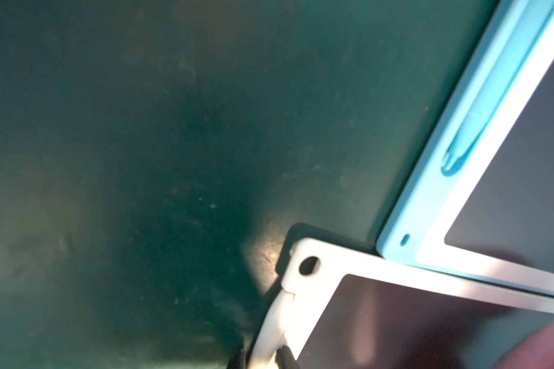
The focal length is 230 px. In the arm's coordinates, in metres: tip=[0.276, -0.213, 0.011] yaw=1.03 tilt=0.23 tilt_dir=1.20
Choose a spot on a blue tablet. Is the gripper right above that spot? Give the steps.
Blue tablet: at (423, 198)
Going straight down, the gripper lands at: (264, 335)
Error right in the picture ≈ 0.053 m
Error up in the picture ≈ 0.056 m
Picture right, in the arm's axes = (cos(yaw), sin(yaw)) = (cos(1.03), sin(1.03)) = (0.515, 0.857)
Picture up, in the arm's axes = (-sin(yaw), cos(yaw)) = (-0.857, 0.515)
Move = error right * picture right + error up * picture up = 0.053 * (0.515, 0.857) + 0.056 * (-0.857, 0.515) = (-0.021, 0.074) m
New position = tip + move = (0.276, -0.213) + (-0.021, 0.074) = (0.255, -0.139) m
Distance to move = sqrt((-0.021)^2 + 0.074^2) = 0.077 m
Lined up (within 0.02 m)? 0.077 >= 0.02, so no
